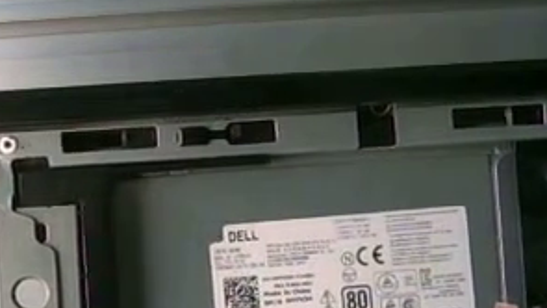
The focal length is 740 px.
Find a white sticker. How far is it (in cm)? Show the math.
Location: (340, 288)
Edge pixels: (213, 299), (472, 276)
Size in the image = sqrt((472 - 213)^2 + (299 - 276)^2) = 260 px
Physical size ≈ 7.8 cm
Depth = focal length * physical size / size in the image = 740 * 7.8 / 260 = 22.2 cm
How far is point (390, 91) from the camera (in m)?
0.208
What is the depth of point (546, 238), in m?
0.371
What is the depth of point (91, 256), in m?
0.205
